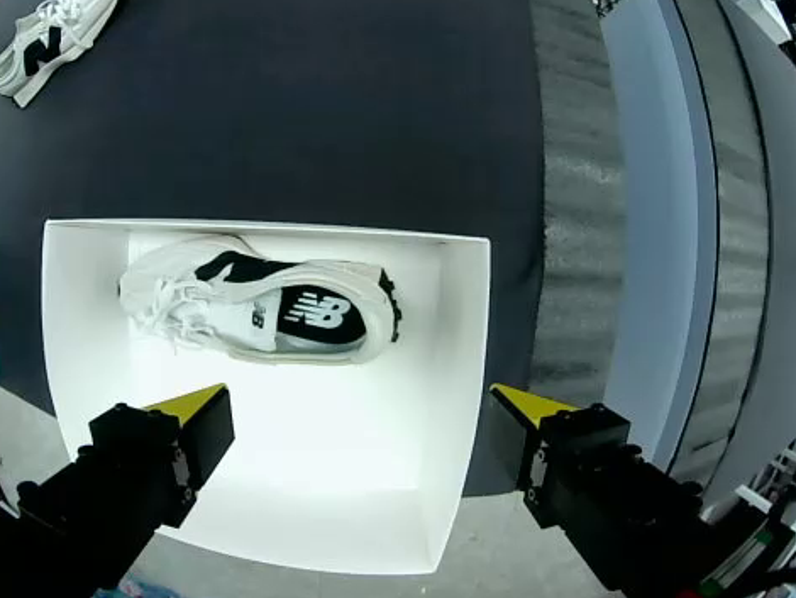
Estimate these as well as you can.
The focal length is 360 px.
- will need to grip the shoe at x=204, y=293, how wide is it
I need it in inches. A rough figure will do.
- I'd say 3 in.
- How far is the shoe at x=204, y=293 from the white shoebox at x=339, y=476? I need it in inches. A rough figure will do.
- Just about 10 in.
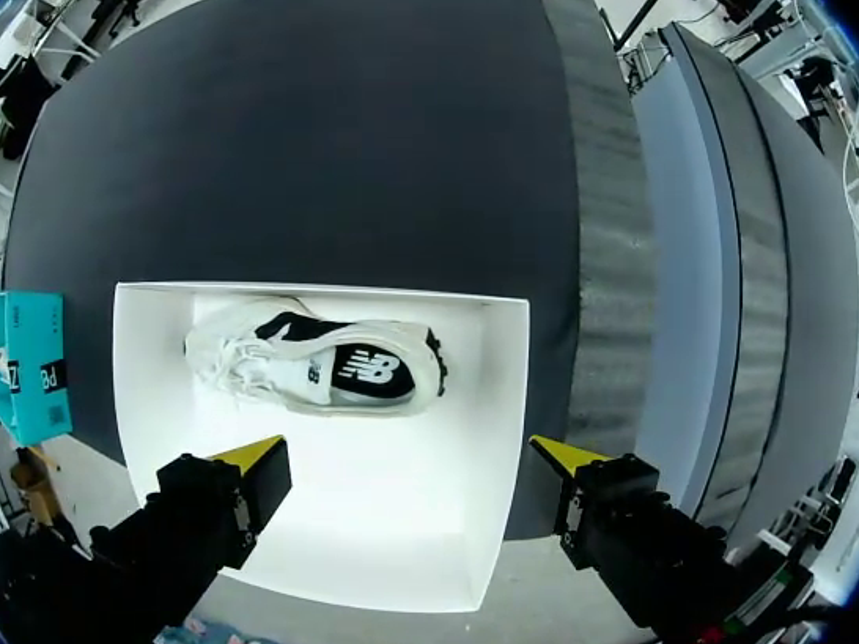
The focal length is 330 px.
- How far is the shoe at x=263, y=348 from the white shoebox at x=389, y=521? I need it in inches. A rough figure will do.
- Just about 11 in.
